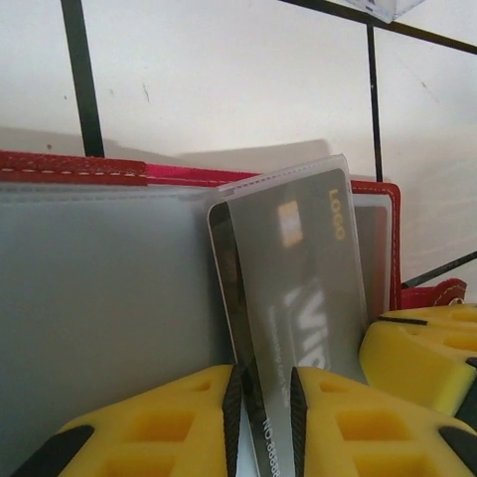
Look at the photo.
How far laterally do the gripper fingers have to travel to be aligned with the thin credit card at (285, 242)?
Right by 5 millimeters.
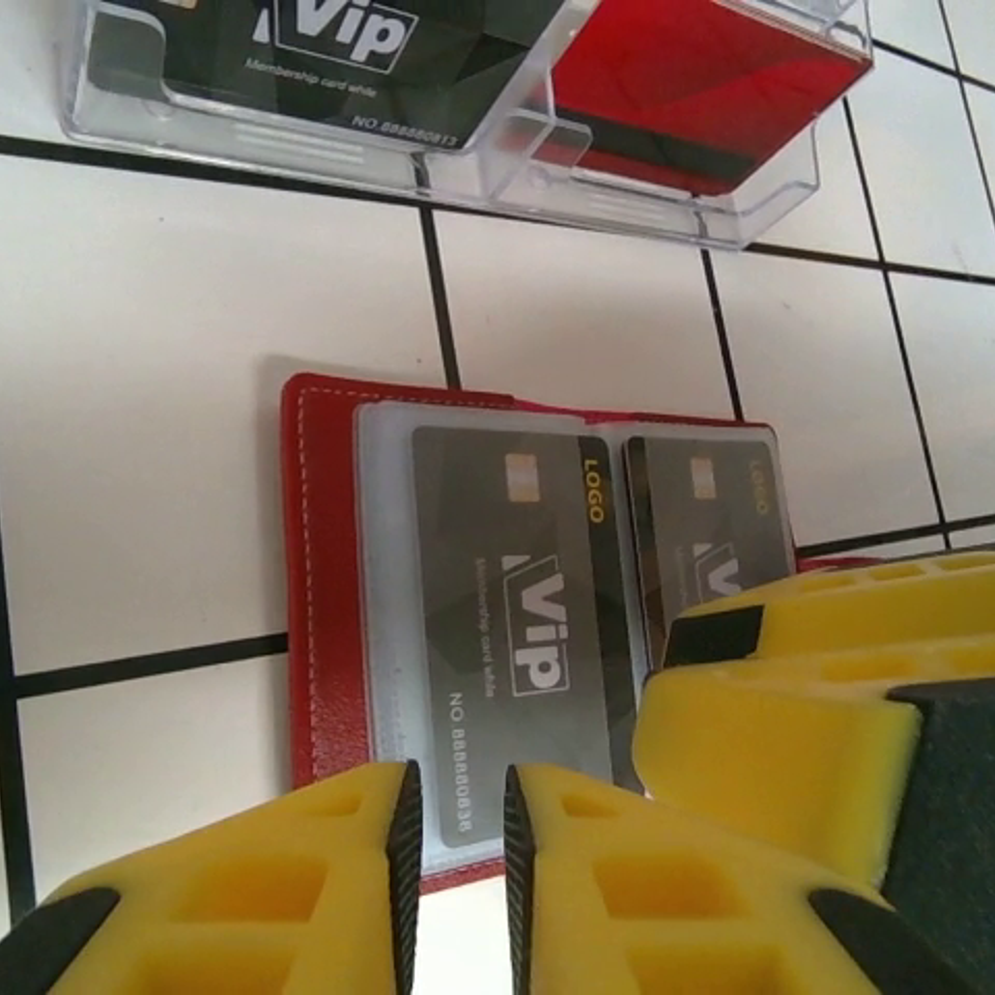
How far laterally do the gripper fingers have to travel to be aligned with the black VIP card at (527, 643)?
Right by 15 millimeters.
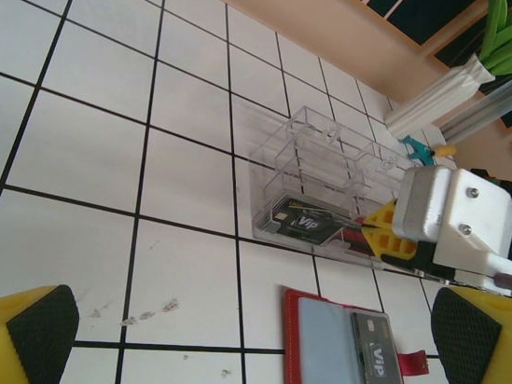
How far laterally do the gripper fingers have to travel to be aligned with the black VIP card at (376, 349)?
Right by 128 millimeters.
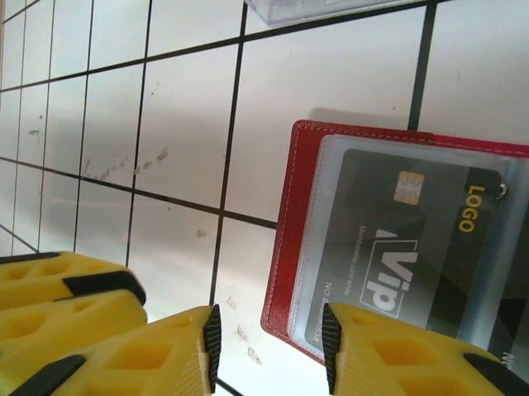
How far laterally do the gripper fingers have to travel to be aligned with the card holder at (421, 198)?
Right by 53 millimeters.
